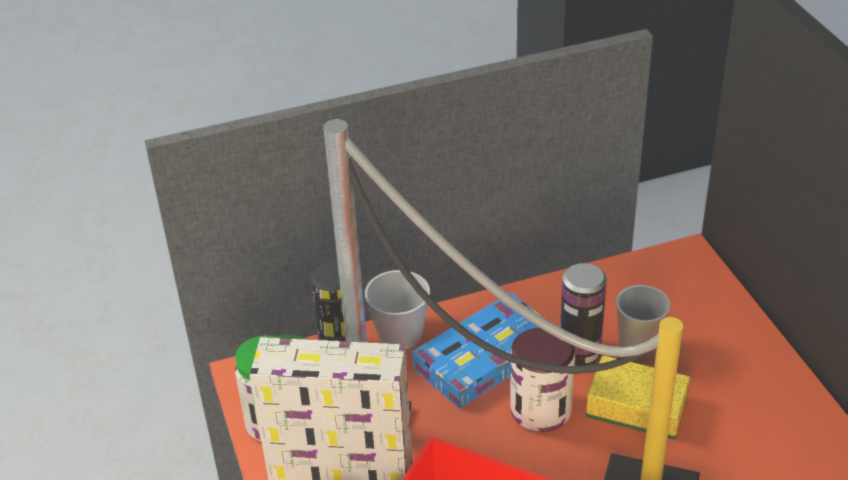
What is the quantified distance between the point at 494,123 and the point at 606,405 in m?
0.485

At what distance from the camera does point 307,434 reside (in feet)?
4.514

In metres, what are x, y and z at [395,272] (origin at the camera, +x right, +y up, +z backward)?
(-0.037, -0.042, -1.628)

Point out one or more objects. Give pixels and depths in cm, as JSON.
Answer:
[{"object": "can", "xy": [538, 388], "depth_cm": 146.1}]

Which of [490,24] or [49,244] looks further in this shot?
[490,24]

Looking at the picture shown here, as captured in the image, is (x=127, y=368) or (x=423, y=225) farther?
(x=127, y=368)

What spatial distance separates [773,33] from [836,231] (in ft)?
0.800

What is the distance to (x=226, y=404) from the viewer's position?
156.5 cm

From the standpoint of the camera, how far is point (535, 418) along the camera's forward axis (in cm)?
149.5

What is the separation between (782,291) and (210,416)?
895 millimetres

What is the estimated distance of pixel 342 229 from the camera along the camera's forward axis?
1.318 meters

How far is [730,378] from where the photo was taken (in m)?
1.569

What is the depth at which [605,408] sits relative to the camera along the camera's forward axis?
59.28 inches

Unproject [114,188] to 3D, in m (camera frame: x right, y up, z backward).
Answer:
(-0.770, 0.128, -3.145)

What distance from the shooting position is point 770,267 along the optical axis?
64.22 inches

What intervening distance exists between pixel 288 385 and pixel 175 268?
503 mm

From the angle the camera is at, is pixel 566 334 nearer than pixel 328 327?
Yes

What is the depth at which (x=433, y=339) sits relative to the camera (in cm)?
159.1
